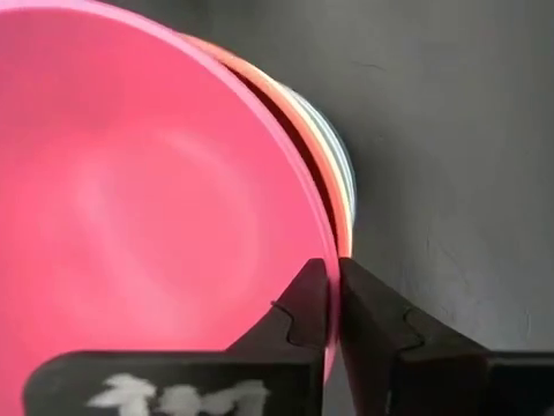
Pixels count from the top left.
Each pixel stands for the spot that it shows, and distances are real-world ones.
How far is the spot at (x=128, y=210) located from the spot at (x=311, y=82)? about 203 mm
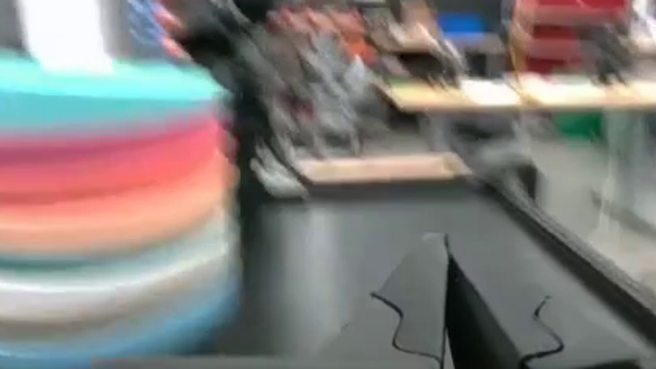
How far is the spot at (x=270, y=69) located from the spot at (x=383, y=305)? about 492 mm
